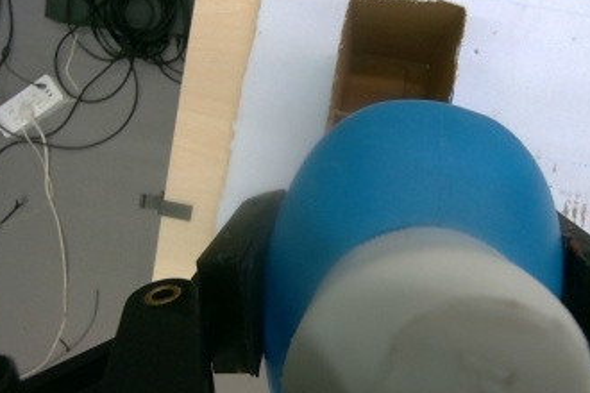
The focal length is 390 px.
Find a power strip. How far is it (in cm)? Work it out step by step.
Location: (27, 113)
Endpoints: (2, 125), (58, 86)
Size in the image = sqrt((58 - 2)**2 + (125 - 86)**2) = 68 px
Actual size ~ 21.2 cm
Distance = focal length * actual size / size in the image = 390 * 21.2 / 68 = 121.6 cm
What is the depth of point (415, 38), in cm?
40.0
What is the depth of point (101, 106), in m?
1.168
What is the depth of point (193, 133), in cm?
51.1
